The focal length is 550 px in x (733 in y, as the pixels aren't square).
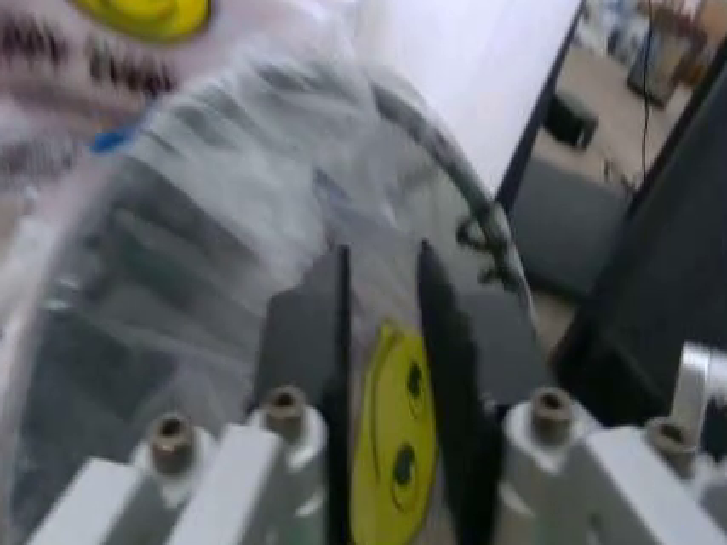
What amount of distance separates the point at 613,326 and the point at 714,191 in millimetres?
177

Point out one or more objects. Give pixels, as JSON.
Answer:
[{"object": "trash bin", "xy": [188, 302]}]

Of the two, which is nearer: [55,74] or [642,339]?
[55,74]

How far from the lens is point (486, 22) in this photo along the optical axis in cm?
60.6

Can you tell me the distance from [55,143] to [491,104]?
18.77 inches

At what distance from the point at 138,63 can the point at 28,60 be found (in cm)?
7.5

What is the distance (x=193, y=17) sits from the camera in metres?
0.399

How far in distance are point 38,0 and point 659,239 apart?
702 mm

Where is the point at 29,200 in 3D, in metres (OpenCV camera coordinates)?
(-0.250, -0.041, 0.402)

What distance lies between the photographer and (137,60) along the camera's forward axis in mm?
403

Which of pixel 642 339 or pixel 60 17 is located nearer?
pixel 60 17

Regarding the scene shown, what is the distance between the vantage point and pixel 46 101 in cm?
39.6

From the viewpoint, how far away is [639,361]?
740mm

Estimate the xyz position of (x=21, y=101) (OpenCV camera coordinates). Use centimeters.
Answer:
(-24.6, -9.3, 38.6)

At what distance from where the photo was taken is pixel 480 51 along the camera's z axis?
623mm

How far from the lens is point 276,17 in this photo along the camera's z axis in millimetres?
419

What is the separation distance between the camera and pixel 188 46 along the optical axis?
1.336 feet
